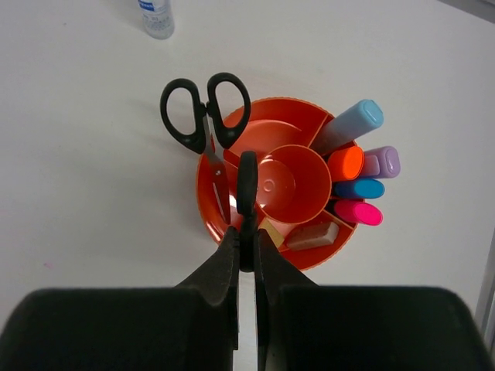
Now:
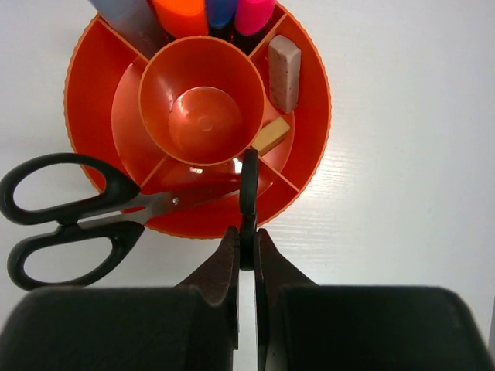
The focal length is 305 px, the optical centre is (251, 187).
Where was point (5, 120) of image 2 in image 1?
[115, 152]
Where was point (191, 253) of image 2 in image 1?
hidden
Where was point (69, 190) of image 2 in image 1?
[148, 212]
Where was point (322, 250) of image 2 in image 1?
hidden
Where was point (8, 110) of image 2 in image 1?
[120, 145]
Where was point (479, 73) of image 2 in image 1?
[463, 184]
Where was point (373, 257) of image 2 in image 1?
hidden
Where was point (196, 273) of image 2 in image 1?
on the gripper
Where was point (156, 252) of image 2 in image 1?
hidden
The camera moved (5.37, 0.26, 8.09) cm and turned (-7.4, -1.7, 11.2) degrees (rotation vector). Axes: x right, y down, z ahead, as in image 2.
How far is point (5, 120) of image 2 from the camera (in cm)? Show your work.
Match in image 1: (115, 152)
Lens distortion: small
Without the rotation = (115, 152) rotated by (7.4, 1.7, -11.2) degrees = (115, 139)
Shift in x = 115 - 5 = 110 px
Pixels from centre = 115 - 251 = -136 px
Depth = (focal length × move right - pixels from centre × move ahead) / shift = (305 × 5.37 - (-136) × 8.09) / 110 = (1637.85 - (-1100.24)) / 110 = 2738.09 / 110 = 24.9 cm
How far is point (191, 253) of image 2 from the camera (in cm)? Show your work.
Match in image 1: hidden, so can't triangulate
Estimated depth ≈ 27.0 cm
